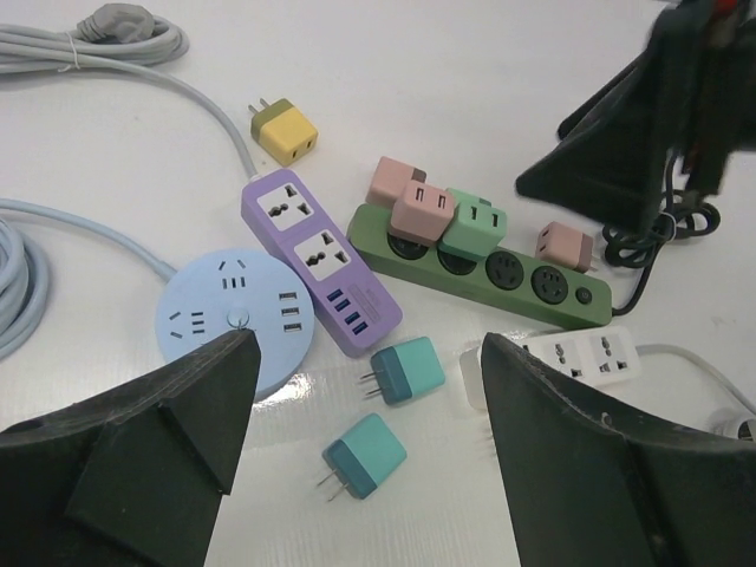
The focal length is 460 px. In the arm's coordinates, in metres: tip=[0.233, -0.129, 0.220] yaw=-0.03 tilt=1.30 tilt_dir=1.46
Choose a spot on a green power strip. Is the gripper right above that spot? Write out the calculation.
Green power strip: pixel (513, 282)
Where the gripper would land: (298, 416)
Error right in the picture ≈ 0.171 m
Error up in the picture ≈ 0.116 m
Picture right, in the arm's axes = (cos(yaw), sin(yaw)) = (cos(-0.03), sin(-0.03)) = (1.000, -0.030)
Picture up, in the arm's axes = (-sin(yaw), cos(yaw)) = (0.030, 1.000)
Move = error right × picture right + error up × picture up = 0.171 × (1.000, -0.030) + 0.116 × (0.030, 1.000) = (0.174, 0.111) m
Target = tip + move = (0.233, -0.129) + (0.174, 0.111) = (0.407, -0.018) m
Distance to move = √(0.174² + 0.111²) = 0.206 m
Lined up (within 0.02 m)? 0.206 ≥ 0.02, so no
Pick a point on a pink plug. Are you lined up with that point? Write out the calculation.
Pink plug: pixel (423, 209)
Where the gripper would land: (298, 416)
Error right in the picture ≈ 0.072 m
Error up in the picture ≈ 0.143 m
Picture right, in the arm's axes = (cos(yaw), sin(yaw)) = (cos(-0.03), sin(-0.03)) = (1.000, -0.030)
Picture up, in the arm's axes = (-sin(yaw), cos(yaw)) = (0.030, 1.000)
Move = error right × picture right + error up × picture up = 0.072 × (1.000, -0.030) + 0.143 × (0.030, 1.000) = (0.076, 0.141) m
Target = tip + move = (0.233, -0.129) + (0.076, 0.141) = (0.309, 0.012) m
Distance to move = √(0.076² + 0.141²) = 0.160 m
Lined up (within 0.02 m)? 0.160 ≥ 0.02, so no
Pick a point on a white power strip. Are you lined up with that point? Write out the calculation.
White power strip: pixel (599, 357)
Where the gripper would land: (298, 416)
Error right in the picture ≈ 0.249 m
Error up in the picture ≈ 0.058 m
Picture right, in the arm's axes = (cos(yaw), sin(yaw)) = (cos(-0.03), sin(-0.03)) = (1.000, -0.030)
Picture up, in the arm's axes = (-sin(yaw), cos(yaw)) = (0.030, 1.000)
Move = error right × picture right + error up × picture up = 0.249 × (1.000, -0.030) + 0.058 × (0.030, 1.000) = (0.251, 0.051) m
Target = tip + move = (0.233, -0.129) + (0.251, 0.051) = (0.484, -0.078) m
Distance to move = √(0.251² + 0.051²) = 0.256 m
Lined up (within 0.02 m)? 0.256 ≥ 0.02, so no
